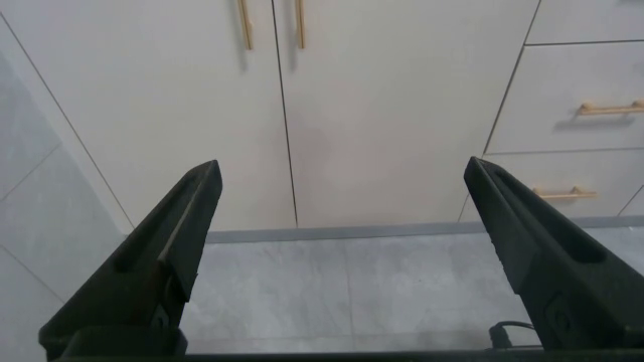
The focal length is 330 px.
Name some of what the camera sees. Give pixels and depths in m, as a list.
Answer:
- cabinet doors [272,101]: 0.605 m

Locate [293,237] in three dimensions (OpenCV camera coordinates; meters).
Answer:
(-0.085, 0.154, 0.954)

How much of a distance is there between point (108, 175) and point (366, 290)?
0.664 m

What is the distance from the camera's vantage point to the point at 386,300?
2.735ft

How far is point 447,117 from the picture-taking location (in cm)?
64.9

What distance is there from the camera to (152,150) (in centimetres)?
66.2

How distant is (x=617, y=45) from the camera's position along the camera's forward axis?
0.572 m

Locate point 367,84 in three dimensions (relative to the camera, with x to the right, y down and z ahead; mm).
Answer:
(82, -180, 593)

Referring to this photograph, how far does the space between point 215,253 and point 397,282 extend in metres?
0.512

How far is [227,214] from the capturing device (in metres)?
0.805

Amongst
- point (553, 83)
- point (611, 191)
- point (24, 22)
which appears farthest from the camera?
point (611, 191)

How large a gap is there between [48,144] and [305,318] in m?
0.650

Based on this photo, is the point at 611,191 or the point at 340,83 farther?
the point at 611,191

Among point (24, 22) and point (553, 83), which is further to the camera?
point (553, 83)

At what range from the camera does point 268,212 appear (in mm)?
814

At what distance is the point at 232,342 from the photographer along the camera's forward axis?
0.759 metres

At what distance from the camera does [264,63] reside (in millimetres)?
557

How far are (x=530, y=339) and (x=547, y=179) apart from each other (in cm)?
38.2
